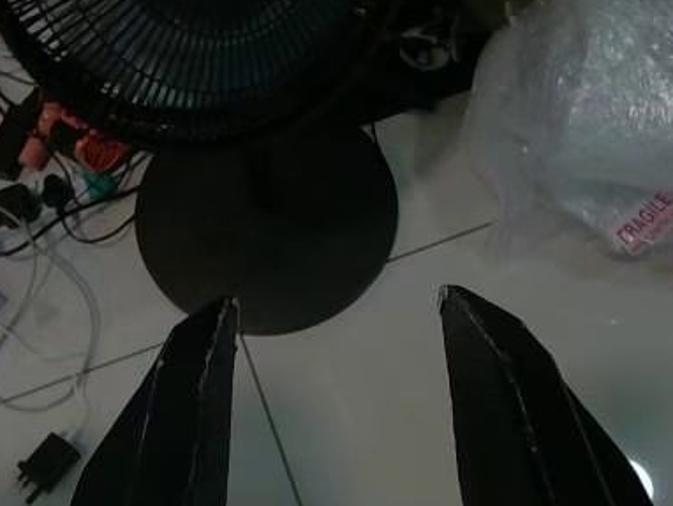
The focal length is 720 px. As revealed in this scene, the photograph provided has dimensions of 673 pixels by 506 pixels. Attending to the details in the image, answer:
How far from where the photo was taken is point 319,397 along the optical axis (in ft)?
2.743

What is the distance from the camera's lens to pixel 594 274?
886 mm

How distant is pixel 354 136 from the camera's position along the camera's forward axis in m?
0.944

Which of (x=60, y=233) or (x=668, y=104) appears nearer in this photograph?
(x=668, y=104)

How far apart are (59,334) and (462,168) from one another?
54.4 centimetres

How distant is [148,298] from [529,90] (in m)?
0.498

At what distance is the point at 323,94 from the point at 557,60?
27.3cm

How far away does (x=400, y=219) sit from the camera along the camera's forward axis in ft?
3.014

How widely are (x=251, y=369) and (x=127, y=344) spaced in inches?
6.00

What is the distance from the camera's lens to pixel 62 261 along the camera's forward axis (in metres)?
0.901

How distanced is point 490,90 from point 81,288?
0.541 metres

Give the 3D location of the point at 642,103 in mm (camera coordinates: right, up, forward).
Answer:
(286, 141, 701)

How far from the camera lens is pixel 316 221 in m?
0.903

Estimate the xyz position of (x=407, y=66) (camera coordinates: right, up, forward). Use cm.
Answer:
(9.1, 24.2, 94.4)

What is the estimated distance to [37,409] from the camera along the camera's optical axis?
82.5 cm

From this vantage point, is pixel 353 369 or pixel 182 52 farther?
pixel 353 369

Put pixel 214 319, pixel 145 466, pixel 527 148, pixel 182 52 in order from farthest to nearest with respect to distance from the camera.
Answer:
pixel 527 148 → pixel 182 52 → pixel 214 319 → pixel 145 466

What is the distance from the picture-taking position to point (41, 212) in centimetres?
91.9

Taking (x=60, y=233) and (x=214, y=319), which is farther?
(x=60, y=233)

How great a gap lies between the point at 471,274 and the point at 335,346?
0.186 m

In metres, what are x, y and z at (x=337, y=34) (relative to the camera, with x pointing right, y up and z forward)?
(0.000, 0.177, 0.586)

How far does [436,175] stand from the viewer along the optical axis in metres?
0.941

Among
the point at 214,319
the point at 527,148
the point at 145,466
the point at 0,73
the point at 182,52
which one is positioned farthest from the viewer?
the point at 0,73
